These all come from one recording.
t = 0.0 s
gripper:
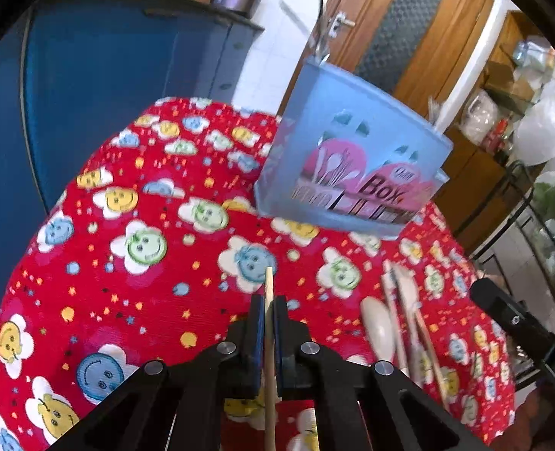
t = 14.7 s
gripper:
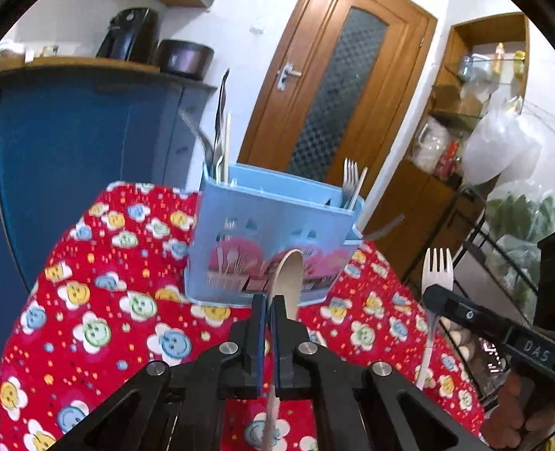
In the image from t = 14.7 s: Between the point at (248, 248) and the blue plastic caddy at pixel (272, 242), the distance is 0.023m.
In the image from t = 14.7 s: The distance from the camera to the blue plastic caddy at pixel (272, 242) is 0.212m.
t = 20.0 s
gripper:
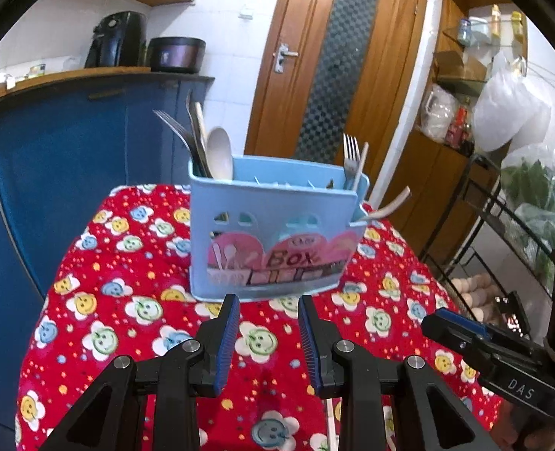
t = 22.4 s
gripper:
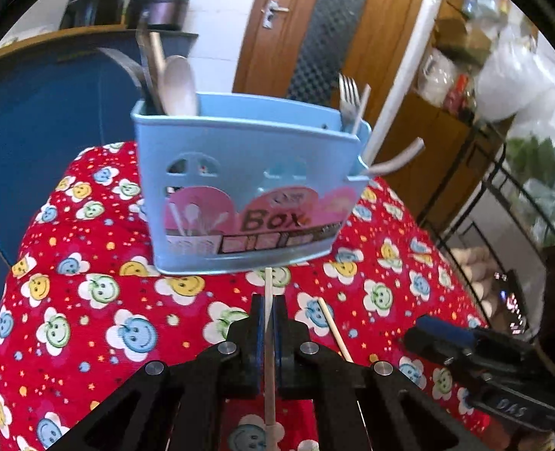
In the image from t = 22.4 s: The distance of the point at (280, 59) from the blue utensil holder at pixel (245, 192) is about 1.234m.
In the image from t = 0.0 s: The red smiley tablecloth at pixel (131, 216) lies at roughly 0.147m from the camera.
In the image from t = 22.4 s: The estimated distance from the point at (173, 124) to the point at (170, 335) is 0.136m.
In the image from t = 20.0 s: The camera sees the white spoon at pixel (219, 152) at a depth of 0.201m.
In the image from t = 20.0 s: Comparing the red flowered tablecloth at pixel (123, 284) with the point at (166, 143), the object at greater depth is the point at (166, 143).
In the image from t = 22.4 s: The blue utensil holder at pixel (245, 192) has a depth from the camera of 0.150m.
